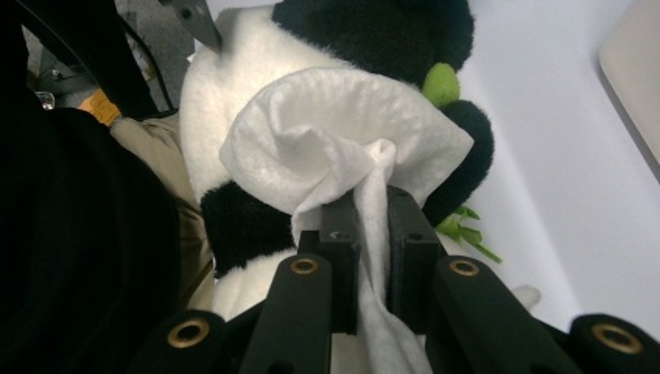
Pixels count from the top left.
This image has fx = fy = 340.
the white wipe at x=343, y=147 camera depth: 3.6 in
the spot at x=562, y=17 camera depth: 11.4 in
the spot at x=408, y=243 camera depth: 2.9 in
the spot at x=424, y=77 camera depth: 5.2 in
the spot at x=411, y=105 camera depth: 3.8 in
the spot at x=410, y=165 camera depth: 4.3 in
